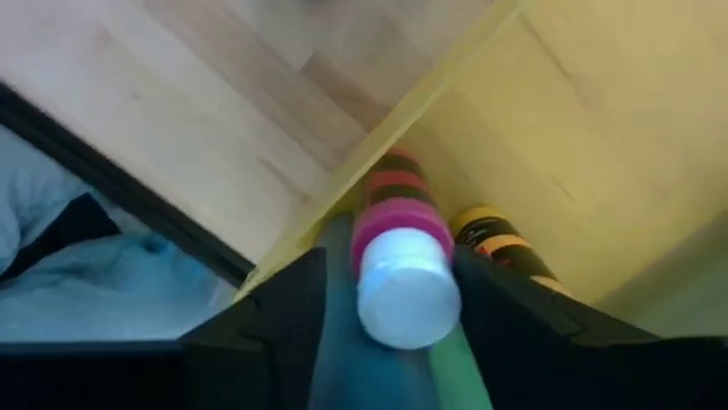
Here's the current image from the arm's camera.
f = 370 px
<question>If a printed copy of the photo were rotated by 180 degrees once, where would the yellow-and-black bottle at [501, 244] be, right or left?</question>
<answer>left</answer>
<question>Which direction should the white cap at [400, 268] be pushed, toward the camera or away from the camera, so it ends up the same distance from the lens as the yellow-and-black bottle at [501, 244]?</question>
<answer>away from the camera</answer>
